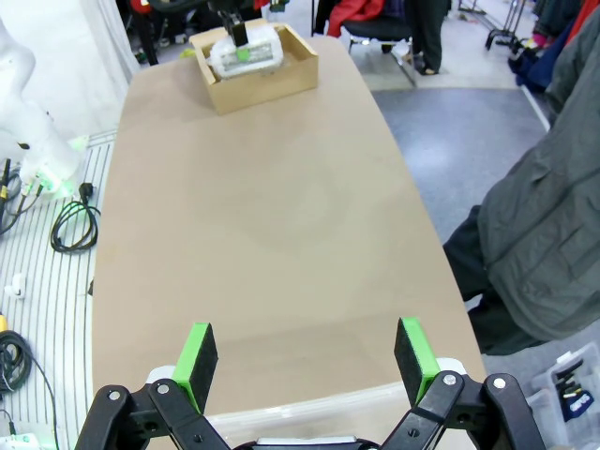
Where along the depth axis is the point at (332, 107), counting from the camera? In mm, please. Leave out the unit. -> 711
Can you tell how far the point at (82, 244) is from the camera? In mm, please. Leave out the unit. -> 703
The point at (538, 207) — depth? In mm, please. Leave out the unit. -> 486
What's the camera's distance to the point at (308, 306)? In mm, please. Leave out the unit. -> 493
